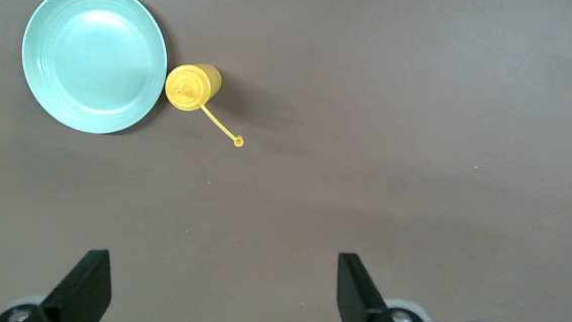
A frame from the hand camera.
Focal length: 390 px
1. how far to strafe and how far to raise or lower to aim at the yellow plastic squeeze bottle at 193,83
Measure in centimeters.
4.7 cm to the left, then 6.9 cm up
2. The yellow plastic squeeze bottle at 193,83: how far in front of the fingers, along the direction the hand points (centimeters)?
23.9 cm
